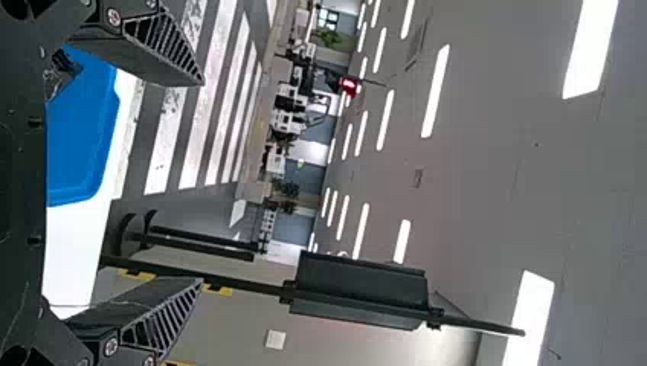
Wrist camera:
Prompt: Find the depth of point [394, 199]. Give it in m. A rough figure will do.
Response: roughly 4.8 m

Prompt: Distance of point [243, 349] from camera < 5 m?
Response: yes

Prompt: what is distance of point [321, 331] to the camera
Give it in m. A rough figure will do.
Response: roughly 2.3 m

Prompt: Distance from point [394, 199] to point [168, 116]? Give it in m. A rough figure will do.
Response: roughly 3.3 m

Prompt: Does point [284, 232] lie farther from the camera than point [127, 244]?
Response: yes

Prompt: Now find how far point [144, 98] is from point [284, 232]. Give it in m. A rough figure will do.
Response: roughly 7.0 m

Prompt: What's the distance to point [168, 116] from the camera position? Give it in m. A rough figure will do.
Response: roughly 2.4 m

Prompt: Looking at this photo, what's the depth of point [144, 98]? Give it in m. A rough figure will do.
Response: roughly 2.0 m

